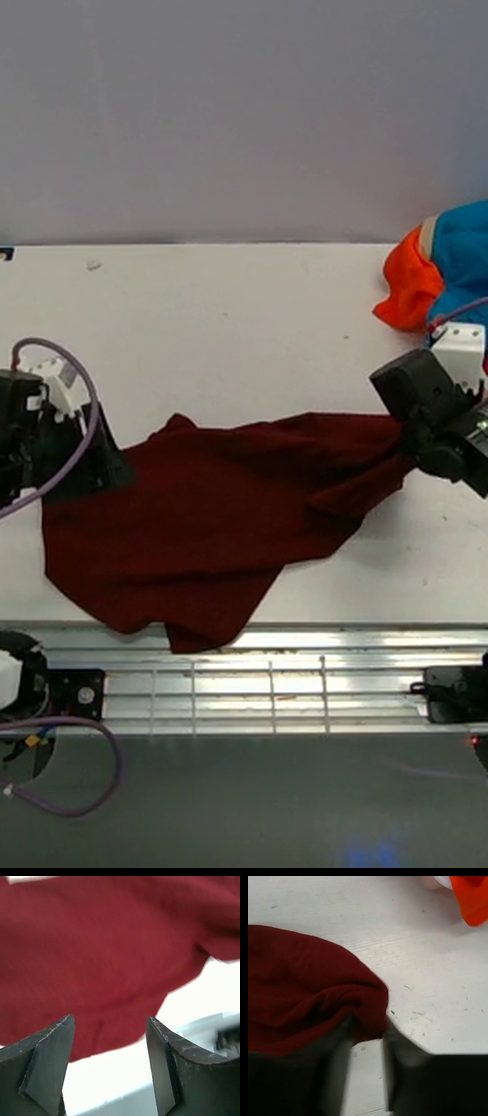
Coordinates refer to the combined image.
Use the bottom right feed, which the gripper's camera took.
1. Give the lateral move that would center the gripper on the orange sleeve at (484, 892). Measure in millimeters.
right by 124 millimeters
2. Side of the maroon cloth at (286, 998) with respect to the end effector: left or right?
left
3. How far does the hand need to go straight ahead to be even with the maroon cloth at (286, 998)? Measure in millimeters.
76 millimeters
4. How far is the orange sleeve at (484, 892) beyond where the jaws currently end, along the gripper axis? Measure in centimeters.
15.0 centimeters
